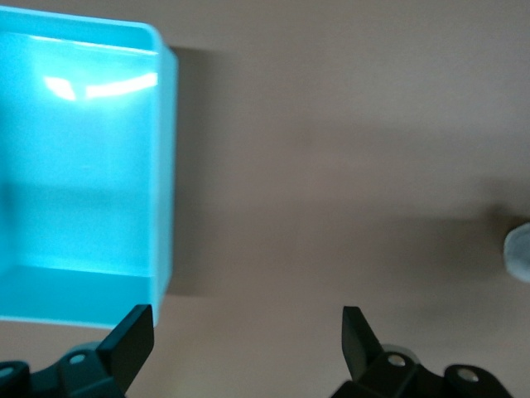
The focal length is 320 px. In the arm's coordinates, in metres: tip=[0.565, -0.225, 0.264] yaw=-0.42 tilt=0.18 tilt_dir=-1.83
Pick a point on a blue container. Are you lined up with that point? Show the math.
Blue container: at (89, 83)
Where the gripper would land: (253, 195)
Offset right in the picture ≈ -0.190 m
Offset up in the picture ≈ 0.144 m
Picture right, in the arm's axes = (cos(yaw), sin(yaw)) = (cos(-0.42), sin(-0.42)) = (0.913, -0.408)
Picture up, in the arm's axes = (-sin(yaw), cos(yaw)) = (0.408, 0.913)
Move = offset right * picture right + offset up * picture up = -0.190 * (0.913, -0.408) + 0.144 * (0.408, 0.913) = (-0.115, 0.209) m
Goal = tip + move = (0.565, -0.225) + (-0.115, 0.209) = (0.450, -0.016) m
Distance to move = sqrt((-0.115)^2 + 0.209^2) = 0.239 m
Lined up (within 0.02 m)? 0.239 >= 0.02, so no
